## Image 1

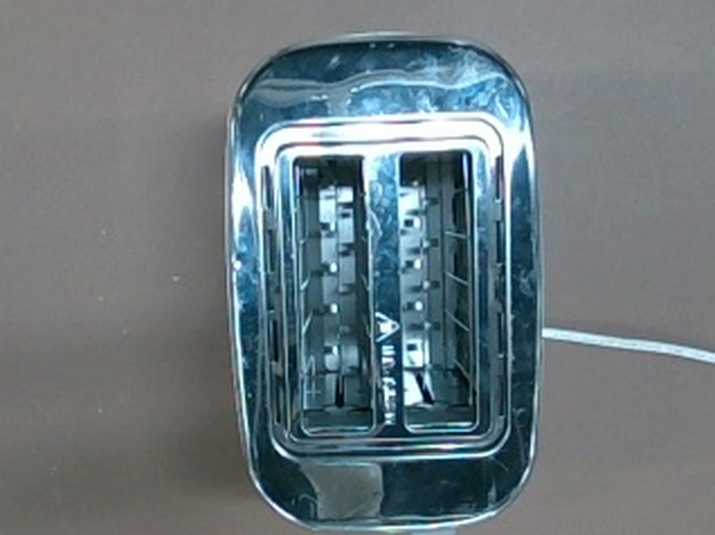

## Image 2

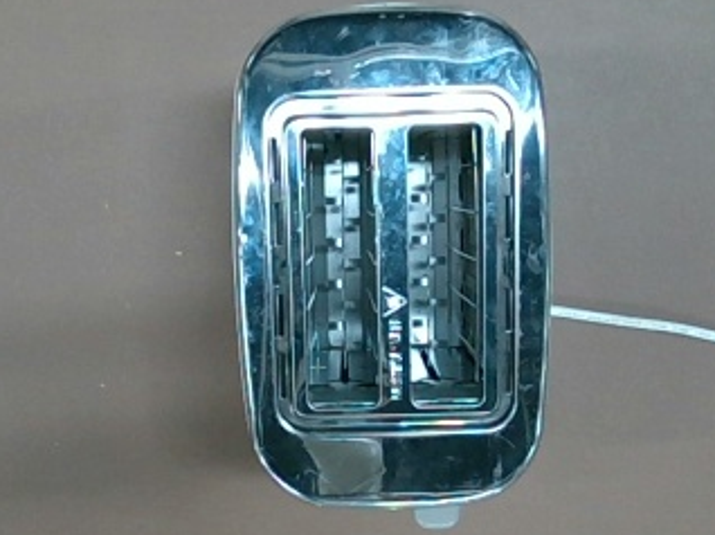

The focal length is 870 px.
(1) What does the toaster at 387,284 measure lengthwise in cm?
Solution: 24.6 centimetres
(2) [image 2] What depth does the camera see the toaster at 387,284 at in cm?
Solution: 43.1 centimetres
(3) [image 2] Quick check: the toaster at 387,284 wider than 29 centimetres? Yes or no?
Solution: no
